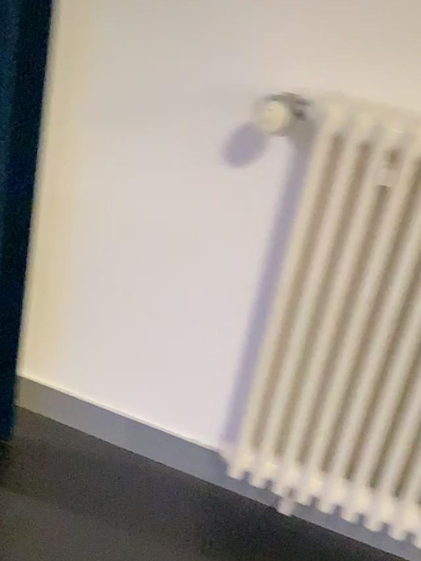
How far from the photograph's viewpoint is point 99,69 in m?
1.96

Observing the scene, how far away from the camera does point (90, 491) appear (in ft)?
6.85

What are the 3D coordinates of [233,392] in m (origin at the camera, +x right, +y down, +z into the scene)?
(0.05, 0.22, 2.10)

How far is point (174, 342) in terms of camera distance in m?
2.12

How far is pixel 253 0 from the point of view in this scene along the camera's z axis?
1.81 metres

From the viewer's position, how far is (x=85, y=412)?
89.4 inches

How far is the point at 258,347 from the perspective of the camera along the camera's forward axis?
2.02m

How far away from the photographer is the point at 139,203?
6.68ft

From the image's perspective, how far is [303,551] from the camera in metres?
2.06

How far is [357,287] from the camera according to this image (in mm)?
1857

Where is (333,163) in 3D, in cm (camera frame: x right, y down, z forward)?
(20, -19, 182)
